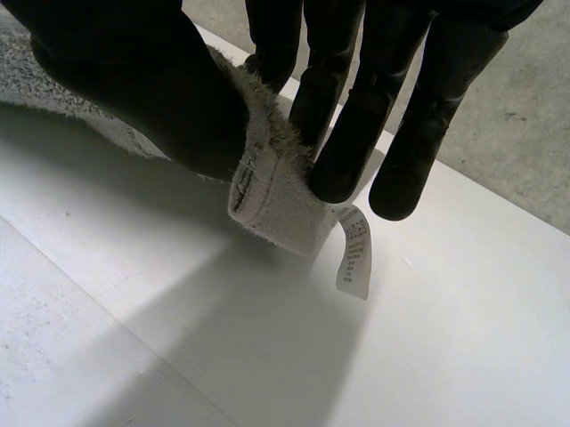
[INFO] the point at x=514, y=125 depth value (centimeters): 51.2
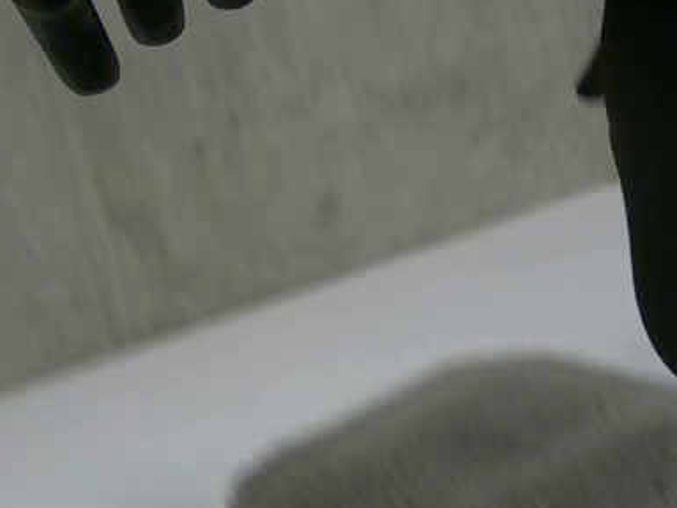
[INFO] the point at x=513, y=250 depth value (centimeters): 68.2
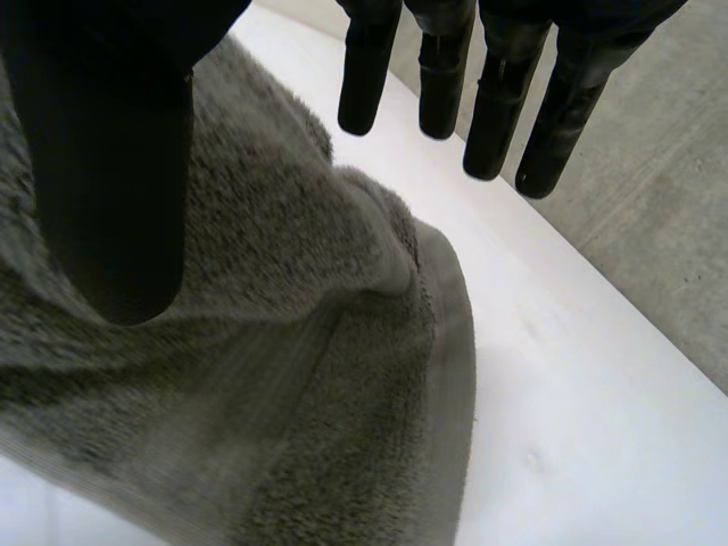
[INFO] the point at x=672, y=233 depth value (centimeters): 47.9
